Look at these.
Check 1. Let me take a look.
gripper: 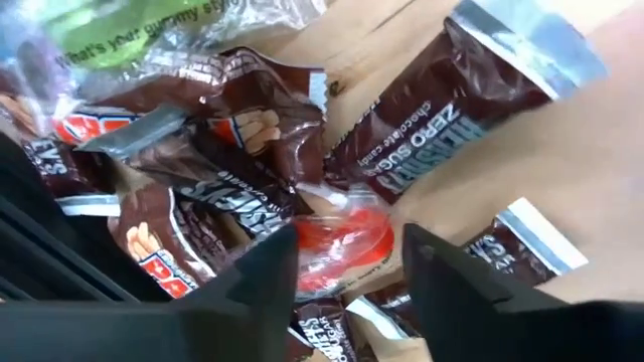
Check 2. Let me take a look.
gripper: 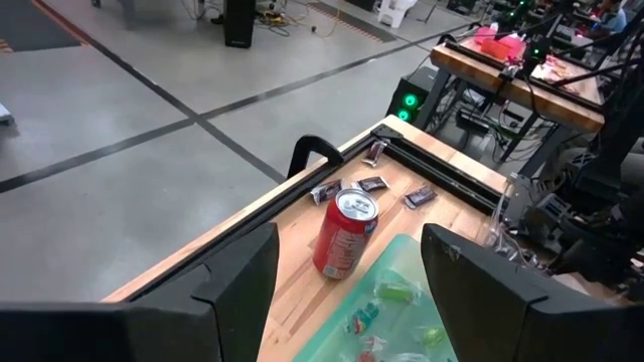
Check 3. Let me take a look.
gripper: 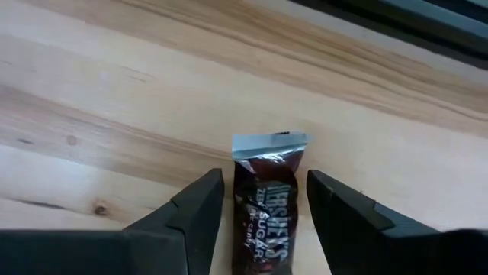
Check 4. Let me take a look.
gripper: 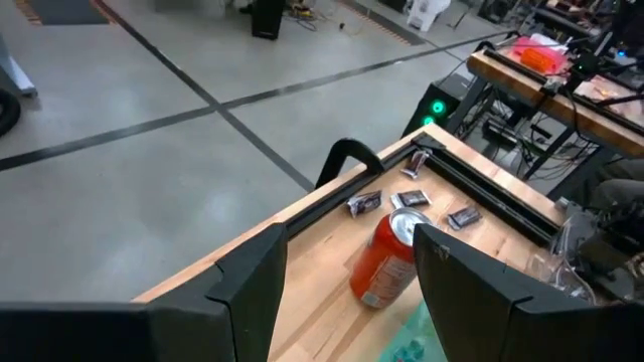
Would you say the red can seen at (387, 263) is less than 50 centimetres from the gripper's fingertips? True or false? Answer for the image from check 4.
True.

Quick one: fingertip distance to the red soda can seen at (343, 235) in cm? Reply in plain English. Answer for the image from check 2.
The distance from the fingertips to the red soda can seen at (343, 235) is 28.7 centimetres.

